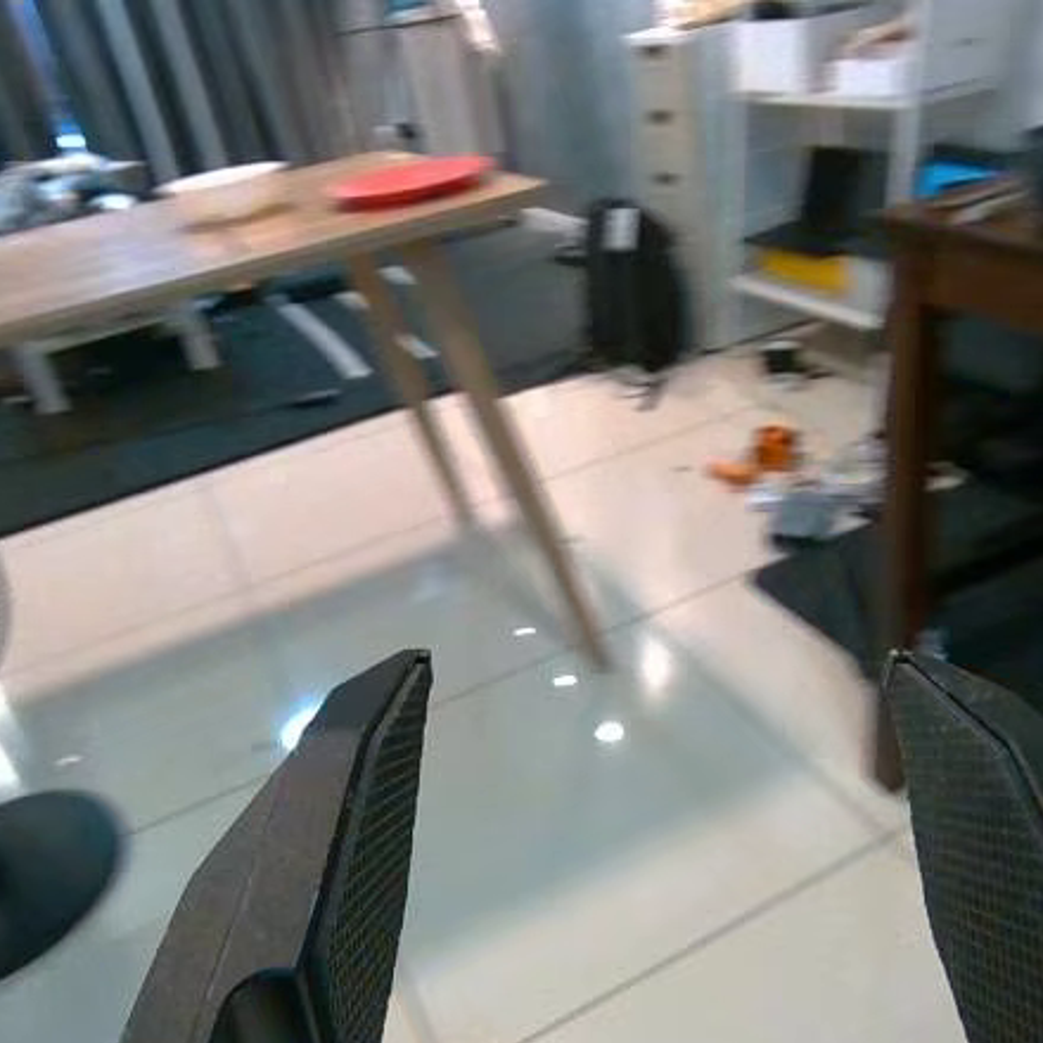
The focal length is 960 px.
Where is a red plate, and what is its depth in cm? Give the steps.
Position in the image: (420, 178)
Edges: (332, 197), (492, 165)
Size in pixels = √((492 − 332)² + (197 − 165)²) = 163 px
Physical size ≈ 18.1 cm
Distance = focal length × physical size / size in pixels = 960 × 18.1 / 163 = 106.6 cm
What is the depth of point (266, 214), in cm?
111.6
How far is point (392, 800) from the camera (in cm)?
8.8
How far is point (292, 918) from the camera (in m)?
0.07
